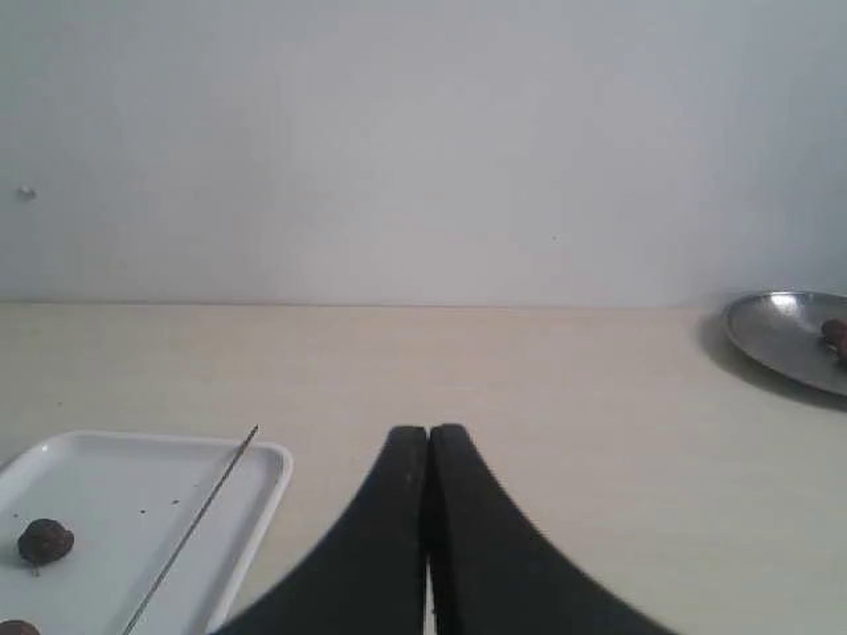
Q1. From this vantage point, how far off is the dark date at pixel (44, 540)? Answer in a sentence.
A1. From the lens, the dark date at pixel (44, 540) is about 36.8 centimetres away.

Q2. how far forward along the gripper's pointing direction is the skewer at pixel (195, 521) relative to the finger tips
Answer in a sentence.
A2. The remaining forward travel before the fingers are even with the skewer at pixel (195, 521) is 23.0 centimetres.

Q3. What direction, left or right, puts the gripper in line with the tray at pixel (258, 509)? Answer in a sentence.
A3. The lateral correction needed for the tray at pixel (258, 509) is to the left.

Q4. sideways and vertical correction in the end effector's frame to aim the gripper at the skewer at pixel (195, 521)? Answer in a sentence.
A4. It's 13.8 centimetres left and 20.0 centimetres down in the gripper's frame.

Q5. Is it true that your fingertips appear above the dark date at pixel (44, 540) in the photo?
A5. Yes.

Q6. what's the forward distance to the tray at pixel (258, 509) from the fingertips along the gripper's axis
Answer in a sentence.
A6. The axial distance from the jaws to the tray at pixel (258, 509) is 23.9 centimetres.

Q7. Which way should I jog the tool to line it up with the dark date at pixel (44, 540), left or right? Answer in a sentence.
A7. With the gripper as reference, the dark date at pixel (44, 540) sits to the left.

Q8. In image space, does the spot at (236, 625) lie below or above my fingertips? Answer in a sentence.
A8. The spot at (236, 625) appears below the fingertips in the picture.

